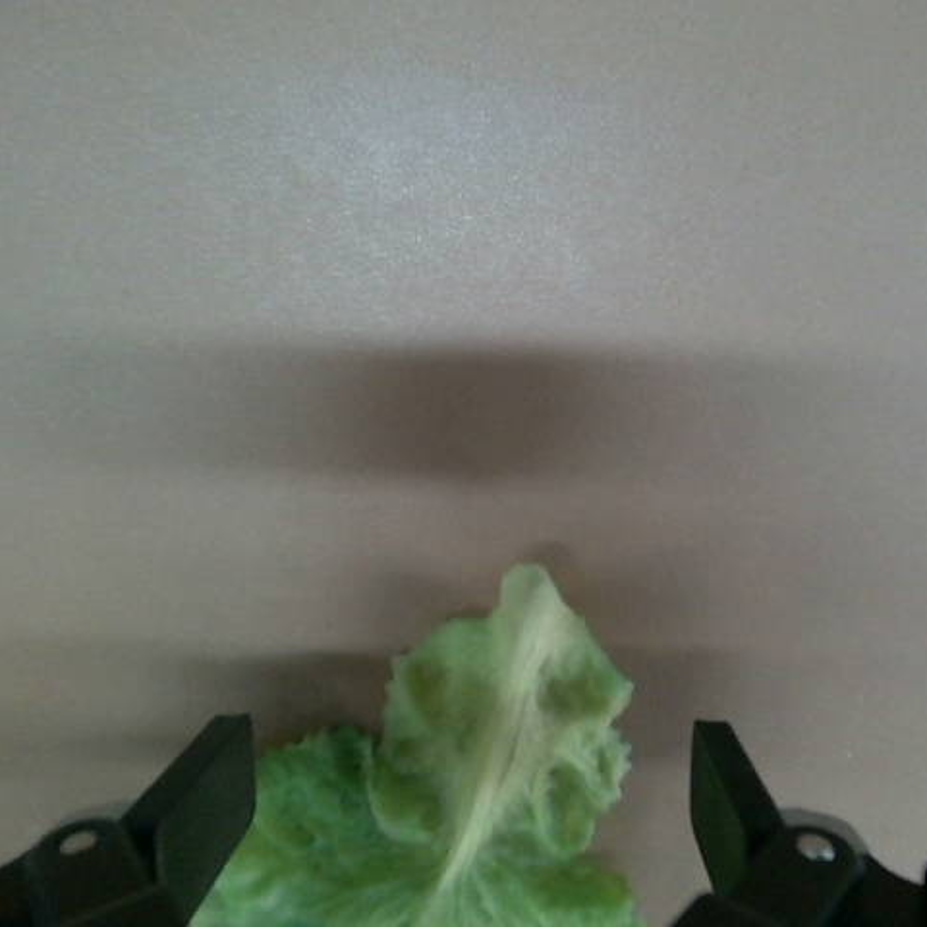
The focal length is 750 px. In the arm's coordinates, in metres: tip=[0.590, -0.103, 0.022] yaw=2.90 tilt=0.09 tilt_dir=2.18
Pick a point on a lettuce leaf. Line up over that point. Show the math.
Lettuce leaf: pixel (485, 792)
Spot straight below the gripper: (478, 711)
Gap right in the picture ≈ 0.001 m
Gap up in the picture ≈ -0.021 m
Picture right, in the arm's axes = (cos(yaw), sin(yaw)) = (cos(2.90), sin(2.90)) = (-0.971, 0.239)
Picture up, in the arm's axes = (-sin(yaw), cos(yaw)) = (-0.239, -0.971)
Move = gap right * picture right + gap up * picture up = 0.001 * (-0.971, 0.239) + (-0.021) * (-0.239, -0.971) = (0.004, 0.021) m
New position = tip + move = (0.590, -0.103) + (0.004, 0.021) = (0.594, -0.082) m
Distance to move = sqrt(0.004^2 + 0.021^2) = 0.021 m
Lined up before moving (within 0.02 m)? 0.021 >= 0.02, so no
